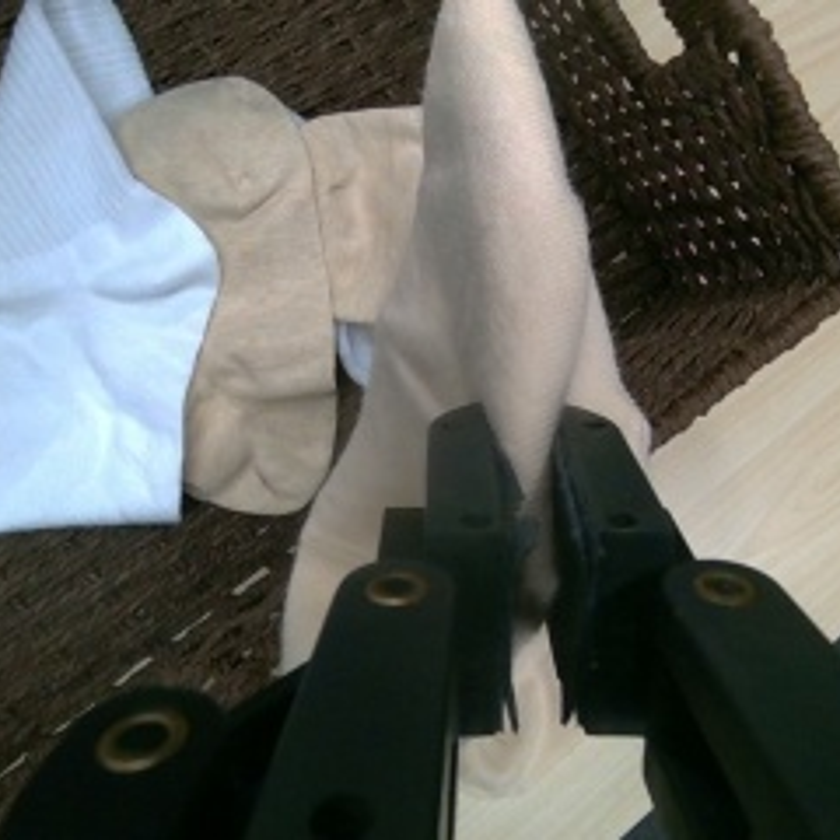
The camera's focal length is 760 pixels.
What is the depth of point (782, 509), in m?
0.375
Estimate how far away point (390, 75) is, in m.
0.308
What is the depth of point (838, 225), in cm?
23.7
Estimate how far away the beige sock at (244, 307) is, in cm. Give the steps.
True size ≈ 15.6 cm
Opposite edges: (201, 82), (283, 511)
Apparent size = sqrt((283 - 201)^2 + (511 - 82)^2) = 437 px
Depth = focal length * true size / apparent size = 760 * 15.6 / 437 = 27.1 cm
